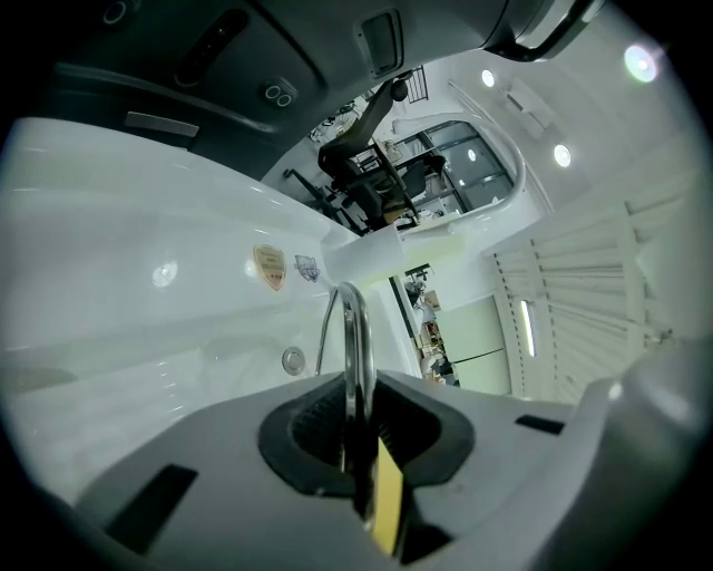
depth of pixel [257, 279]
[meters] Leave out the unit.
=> 0.139
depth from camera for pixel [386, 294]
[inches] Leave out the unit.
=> 17.9
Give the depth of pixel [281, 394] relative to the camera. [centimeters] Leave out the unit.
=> 6.9
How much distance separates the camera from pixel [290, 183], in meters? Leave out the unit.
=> 1.189
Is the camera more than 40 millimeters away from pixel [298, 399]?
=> yes
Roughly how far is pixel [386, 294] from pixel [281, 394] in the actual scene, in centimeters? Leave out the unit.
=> 40.1
